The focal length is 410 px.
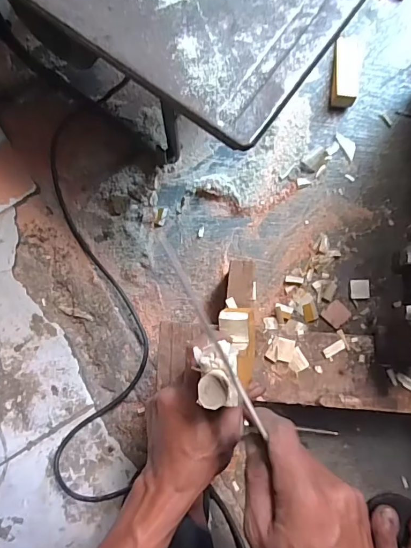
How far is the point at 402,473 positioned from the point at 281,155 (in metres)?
0.457

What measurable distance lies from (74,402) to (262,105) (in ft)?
1.393

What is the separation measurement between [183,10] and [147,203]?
26.3cm

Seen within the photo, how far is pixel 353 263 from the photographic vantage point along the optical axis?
1.901 feet

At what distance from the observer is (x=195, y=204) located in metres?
0.592

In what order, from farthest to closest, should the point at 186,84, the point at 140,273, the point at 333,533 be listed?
the point at 140,273
the point at 186,84
the point at 333,533

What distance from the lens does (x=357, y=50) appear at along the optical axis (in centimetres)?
62.0

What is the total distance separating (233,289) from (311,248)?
15.0cm

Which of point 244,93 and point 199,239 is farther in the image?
point 199,239

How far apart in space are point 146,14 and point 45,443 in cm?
50.3

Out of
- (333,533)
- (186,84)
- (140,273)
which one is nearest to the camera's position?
(333,533)

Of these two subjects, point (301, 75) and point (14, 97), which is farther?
point (14, 97)

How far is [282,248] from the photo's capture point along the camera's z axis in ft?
1.912

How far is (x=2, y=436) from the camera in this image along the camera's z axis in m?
0.525

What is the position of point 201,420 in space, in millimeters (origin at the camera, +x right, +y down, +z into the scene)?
(-3, 126, 347)

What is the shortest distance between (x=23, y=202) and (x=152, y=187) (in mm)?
187

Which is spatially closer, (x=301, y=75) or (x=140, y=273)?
(x=301, y=75)

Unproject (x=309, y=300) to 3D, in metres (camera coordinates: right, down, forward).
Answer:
(0.141, 0.037, 0.570)

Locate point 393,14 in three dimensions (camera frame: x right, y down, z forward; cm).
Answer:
(26.7, -36.9, 63.2)

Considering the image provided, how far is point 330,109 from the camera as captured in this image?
0.613 metres

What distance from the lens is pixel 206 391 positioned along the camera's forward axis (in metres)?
0.308

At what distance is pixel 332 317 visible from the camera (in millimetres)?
568

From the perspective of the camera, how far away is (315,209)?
1.943 feet
